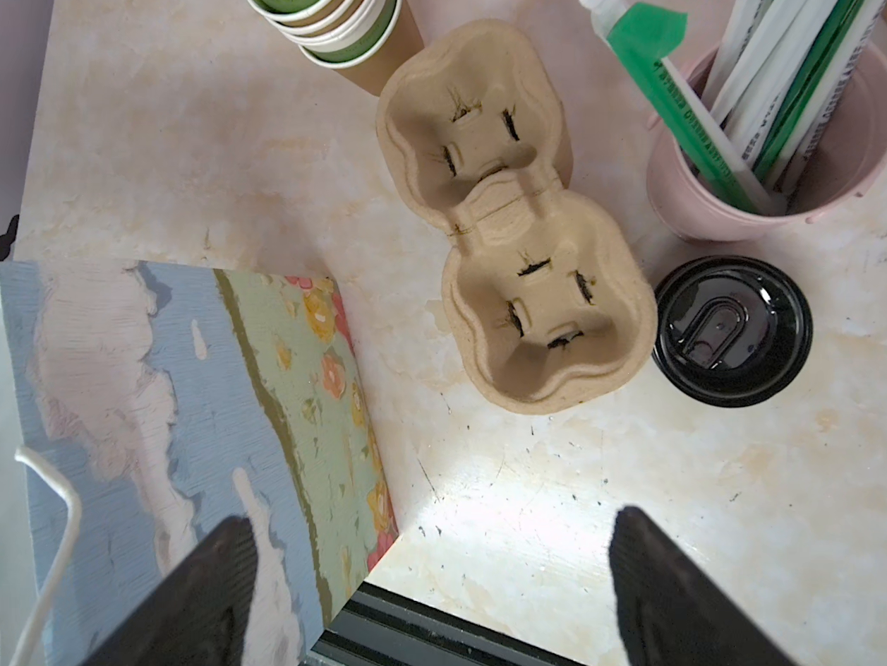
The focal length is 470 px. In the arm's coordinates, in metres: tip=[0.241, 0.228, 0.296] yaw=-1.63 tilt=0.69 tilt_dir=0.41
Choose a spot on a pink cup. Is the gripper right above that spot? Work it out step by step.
Pink cup: pixel (847, 178)
Going straight down, the gripper lands at: (535, 408)
Gap right in the picture ≈ 0.154 m
Gap up in the picture ≈ 0.108 m
Picture right, in the arm's axes = (cos(yaw), sin(yaw)) = (cos(-1.63), sin(-1.63)) = (-0.059, -0.998)
Picture up, in the arm's axes = (-sin(yaw), cos(yaw)) = (0.998, -0.059)
Move = gap right * picture right + gap up * picture up = 0.154 * (-0.059, -0.998) + 0.108 * (0.998, -0.059) = (0.099, -0.160) m
New position = tip + move = (0.241, 0.228) + (0.099, -0.160) = (0.340, 0.068) m
Length of the move = sqrt(0.099^2 + (-0.160)^2) = 0.188 m
Lined up (within 0.02 m)? 0.188 >= 0.02, so no
